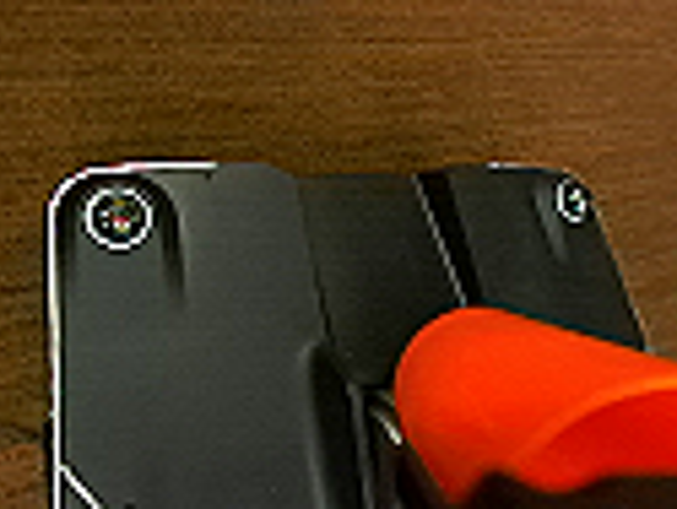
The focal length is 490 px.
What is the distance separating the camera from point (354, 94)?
769 millimetres

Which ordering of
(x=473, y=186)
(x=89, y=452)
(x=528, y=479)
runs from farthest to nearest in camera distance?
(x=473, y=186)
(x=89, y=452)
(x=528, y=479)

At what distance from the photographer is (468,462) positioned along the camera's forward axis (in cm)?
15.4

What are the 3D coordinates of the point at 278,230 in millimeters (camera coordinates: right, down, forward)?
(-59, -24, 485)

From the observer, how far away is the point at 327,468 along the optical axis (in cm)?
41.2

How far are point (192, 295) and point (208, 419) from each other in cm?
10.7

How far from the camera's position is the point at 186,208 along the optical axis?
45.9cm

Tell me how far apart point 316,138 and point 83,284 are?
0.396 m

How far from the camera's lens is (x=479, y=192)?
61.7cm

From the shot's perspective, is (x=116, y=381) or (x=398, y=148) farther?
(x=398, y=148)

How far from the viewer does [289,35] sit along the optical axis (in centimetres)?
81.8

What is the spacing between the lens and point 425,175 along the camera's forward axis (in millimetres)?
641

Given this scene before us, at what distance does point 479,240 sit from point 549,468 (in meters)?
0.419

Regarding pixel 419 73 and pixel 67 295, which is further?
pixel 419 73

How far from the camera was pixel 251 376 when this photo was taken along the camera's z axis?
428 millimetres

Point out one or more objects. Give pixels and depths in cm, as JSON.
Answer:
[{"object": "orange bowl", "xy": [560, 408], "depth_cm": 14.4}]

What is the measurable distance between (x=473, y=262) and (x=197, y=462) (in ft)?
1.177

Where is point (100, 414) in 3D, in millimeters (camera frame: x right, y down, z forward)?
(-188, 126, 387)
